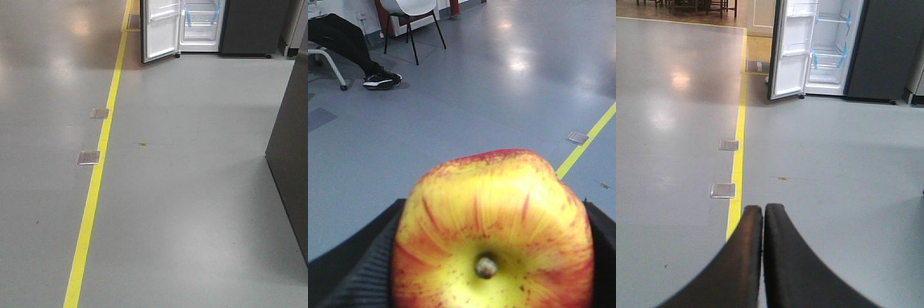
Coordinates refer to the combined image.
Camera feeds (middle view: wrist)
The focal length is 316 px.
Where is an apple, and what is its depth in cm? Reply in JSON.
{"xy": [493, 238], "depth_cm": 9.0}
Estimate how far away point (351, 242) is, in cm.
8.9
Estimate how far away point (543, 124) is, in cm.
221.6
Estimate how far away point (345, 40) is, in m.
2.472
